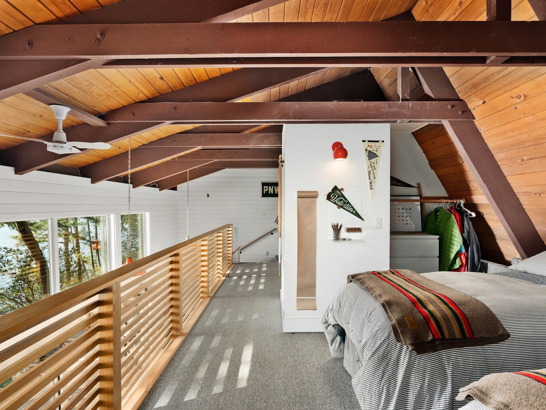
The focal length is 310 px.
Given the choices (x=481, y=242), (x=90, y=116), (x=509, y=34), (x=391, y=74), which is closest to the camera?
(x=509, y=34)

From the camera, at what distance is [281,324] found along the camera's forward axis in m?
3.49

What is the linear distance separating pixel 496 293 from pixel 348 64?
1830mm

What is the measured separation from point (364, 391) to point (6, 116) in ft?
10.5

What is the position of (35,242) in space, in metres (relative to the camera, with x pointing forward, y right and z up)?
(3.29, -2.54, -0.40)

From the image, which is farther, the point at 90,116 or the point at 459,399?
the point at 90,116

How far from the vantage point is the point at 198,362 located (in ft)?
8.72

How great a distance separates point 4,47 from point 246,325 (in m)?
3.05

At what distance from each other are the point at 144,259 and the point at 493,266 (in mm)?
3878

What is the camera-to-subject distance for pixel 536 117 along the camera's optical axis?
238 centimetres

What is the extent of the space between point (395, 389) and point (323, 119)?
7.49 feet

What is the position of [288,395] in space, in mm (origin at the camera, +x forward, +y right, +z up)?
(2189, 110, -1350)

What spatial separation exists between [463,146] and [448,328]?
1979 millimetres

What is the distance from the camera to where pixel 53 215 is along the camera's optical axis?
11.4ft

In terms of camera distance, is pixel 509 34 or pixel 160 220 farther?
pixel 160 220

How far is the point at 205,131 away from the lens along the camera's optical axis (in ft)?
13.7

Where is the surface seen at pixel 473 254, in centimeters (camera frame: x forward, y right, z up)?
(379, 246, -61)

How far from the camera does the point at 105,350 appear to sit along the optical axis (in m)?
1.76

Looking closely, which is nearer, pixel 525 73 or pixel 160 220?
pixel 525 73

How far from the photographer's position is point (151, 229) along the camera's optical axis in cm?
634

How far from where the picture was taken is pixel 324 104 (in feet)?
9.84

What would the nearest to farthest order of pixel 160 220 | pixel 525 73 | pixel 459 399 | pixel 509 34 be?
pixel 459 399
pixel 509 34
pixel 525 73
pixel 160 220

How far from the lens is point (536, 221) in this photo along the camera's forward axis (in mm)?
3004
